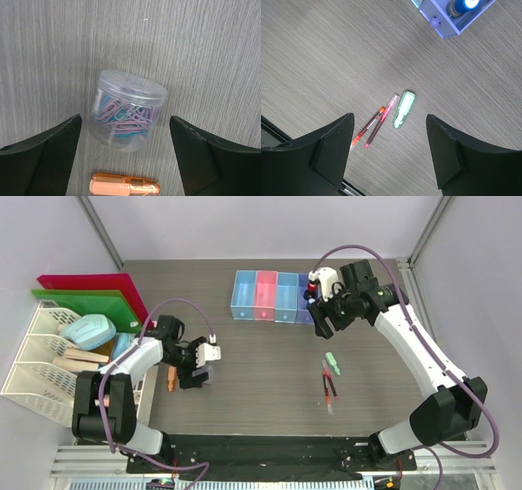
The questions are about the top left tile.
Does the orange marker at pixel (x=124, y=185) lie farther from the camera than the table at pixel (x=204, y=49)?
yes

Compute the depth of the point at (x=202, y=139) in camera coordinates.
approx. 8.9cm

Measure the straight-line distance from the point at (x=211, y=68) to the table at pixel (x=204, y=49).
approx. 2.1cm

Give me the direct distance from the orange marker at pixel (x=124, y=185) to the point at (x=83, y=181).
approx. 5.5cm

Straight-line distance, the point at (x=202, y=139) to the point at (x=24, y=61)?
approx. 18.2cm

does the point at (x=24, y=61) sit closer to the lens than the point at (x=83, y=181) does
yes

